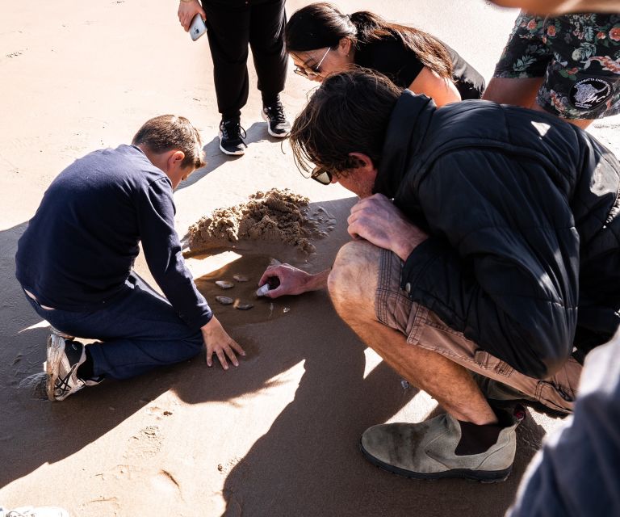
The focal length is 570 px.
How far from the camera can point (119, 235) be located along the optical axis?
2092 mm

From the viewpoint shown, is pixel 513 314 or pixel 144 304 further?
pixel 144 304

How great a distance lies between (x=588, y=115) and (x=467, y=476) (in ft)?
5.07

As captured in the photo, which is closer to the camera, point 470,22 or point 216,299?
point 216,299

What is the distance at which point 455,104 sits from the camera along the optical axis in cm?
175

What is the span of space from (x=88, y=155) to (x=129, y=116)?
78.8 inches

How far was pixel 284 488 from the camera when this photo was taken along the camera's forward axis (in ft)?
5.82

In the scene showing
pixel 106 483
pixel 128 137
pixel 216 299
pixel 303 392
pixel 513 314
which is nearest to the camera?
pixel 513 314

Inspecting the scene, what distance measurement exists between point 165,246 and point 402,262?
0.89 m

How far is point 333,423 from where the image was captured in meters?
1.99

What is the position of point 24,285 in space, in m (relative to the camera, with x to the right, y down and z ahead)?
(-1.09, 0.10, 2.16)

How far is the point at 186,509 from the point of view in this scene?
1.69m

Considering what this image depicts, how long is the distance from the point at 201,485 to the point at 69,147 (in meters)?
2.66

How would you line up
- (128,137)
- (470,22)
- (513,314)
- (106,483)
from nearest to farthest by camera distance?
(513,314), (106,483), (128,137), (470,22)

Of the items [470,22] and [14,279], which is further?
[470,22]

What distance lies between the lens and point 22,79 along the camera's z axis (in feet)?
15.0

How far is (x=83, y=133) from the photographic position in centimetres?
381

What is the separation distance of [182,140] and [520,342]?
62.0 inches

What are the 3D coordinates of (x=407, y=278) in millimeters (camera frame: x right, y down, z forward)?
(282, 57, 1638)

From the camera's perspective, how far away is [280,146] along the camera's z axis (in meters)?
3.79

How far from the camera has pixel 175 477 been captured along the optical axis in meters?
1.79

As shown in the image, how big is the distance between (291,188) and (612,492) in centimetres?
285

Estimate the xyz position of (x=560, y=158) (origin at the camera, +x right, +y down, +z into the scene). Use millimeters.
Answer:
(681, -271, 1535)
